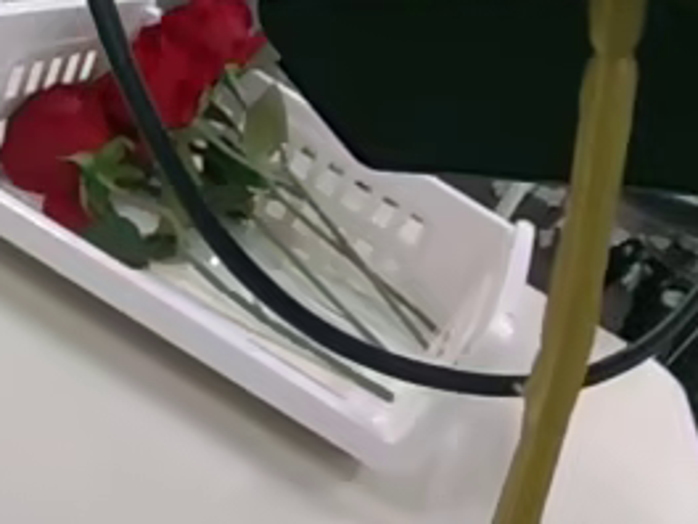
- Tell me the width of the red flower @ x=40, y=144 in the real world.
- 5.2 cm
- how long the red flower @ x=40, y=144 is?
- 8.0 cm
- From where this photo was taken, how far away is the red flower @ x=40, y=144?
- 66.4 cm
